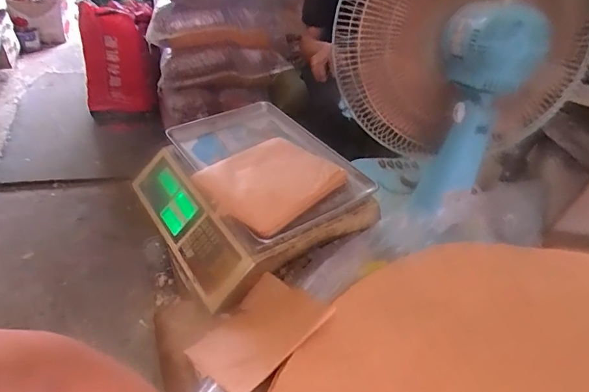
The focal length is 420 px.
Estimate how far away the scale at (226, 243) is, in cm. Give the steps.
Opposite edges: (183, 285), (369, 178)
Actual span ≈ 37.6 cm
Span in pixels = √((369 - 183)² + (285 - 178)²) = 215 px
Distance from the camera = focal length · actual span / span in pixels = 420 · 37.6 / 215 = 73.5 cm
